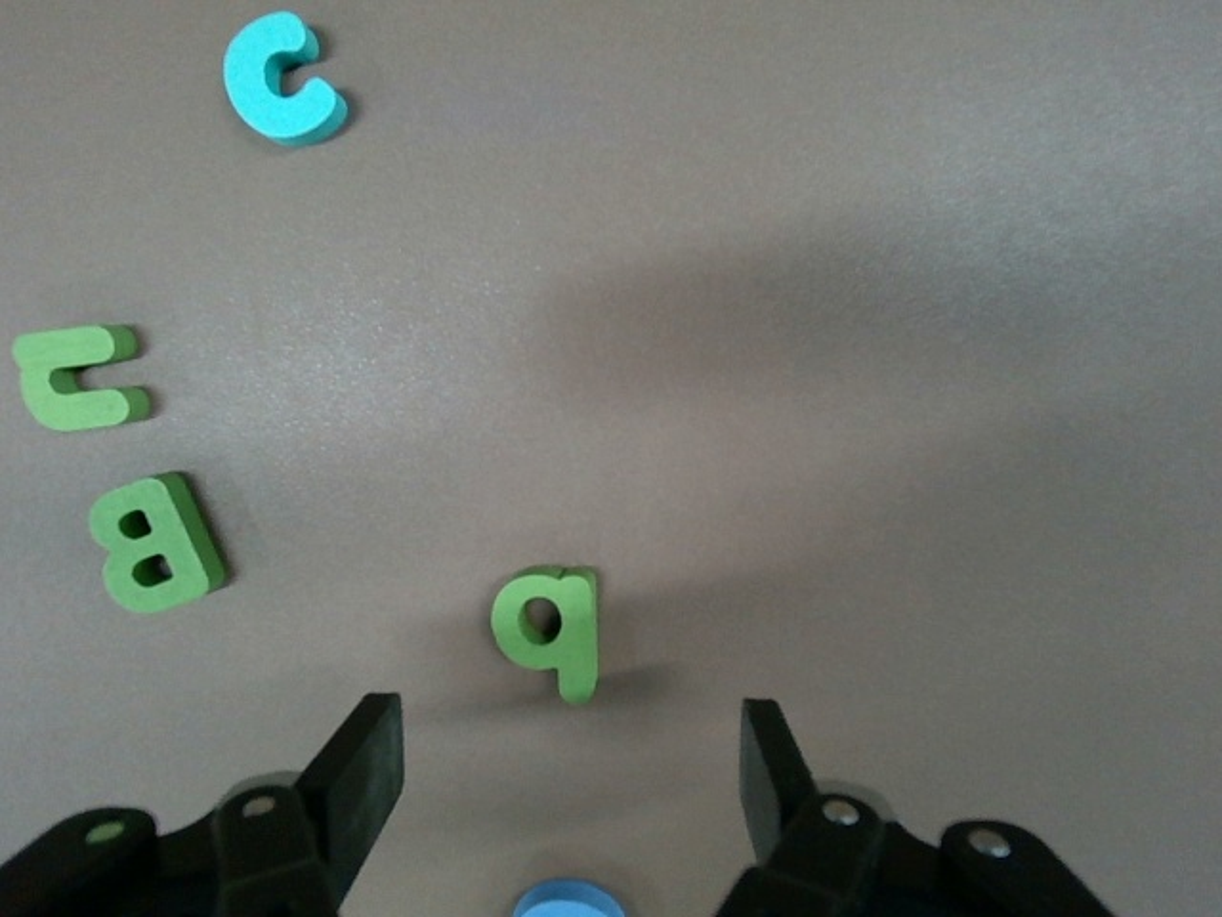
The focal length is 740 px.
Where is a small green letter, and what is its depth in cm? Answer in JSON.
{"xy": [163, 564], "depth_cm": 18.4}
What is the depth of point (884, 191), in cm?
16.7
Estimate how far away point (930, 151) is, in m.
0.165
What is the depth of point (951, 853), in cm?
10.0
